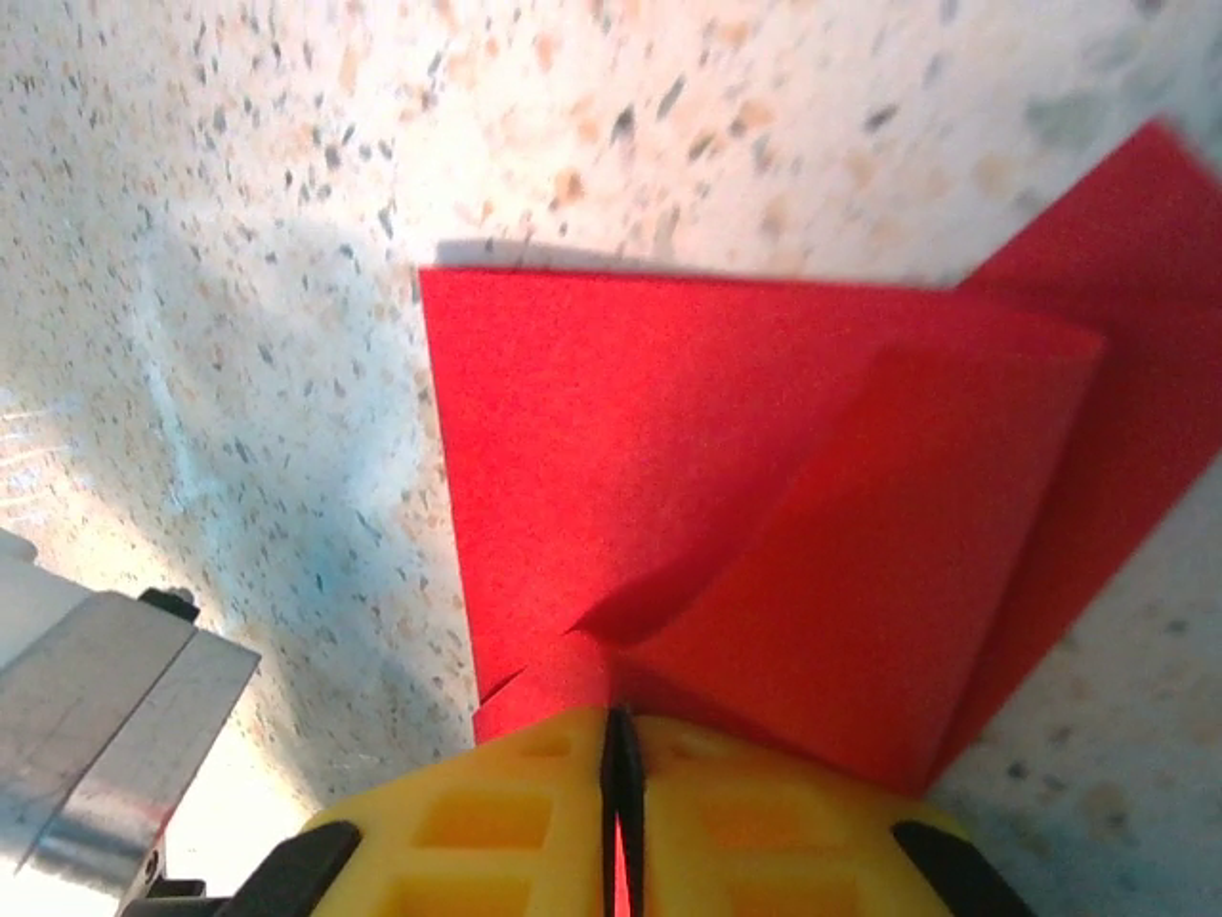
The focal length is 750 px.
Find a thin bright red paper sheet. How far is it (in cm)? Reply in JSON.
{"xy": [783, 514], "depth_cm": 6.5}
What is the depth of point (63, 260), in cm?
17.1
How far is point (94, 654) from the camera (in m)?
0.087
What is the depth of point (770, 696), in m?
0.072
